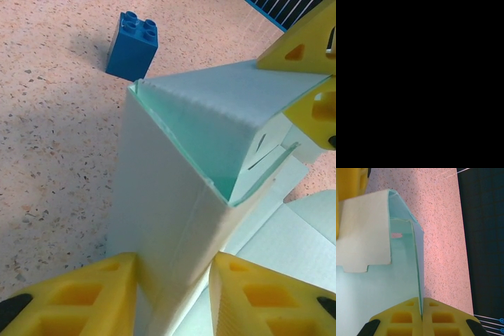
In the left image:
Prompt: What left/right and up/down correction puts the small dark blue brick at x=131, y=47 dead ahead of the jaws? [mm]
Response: 34 mm to the left / 60 mm up

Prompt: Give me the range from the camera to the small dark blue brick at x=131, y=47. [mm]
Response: About 209 mm

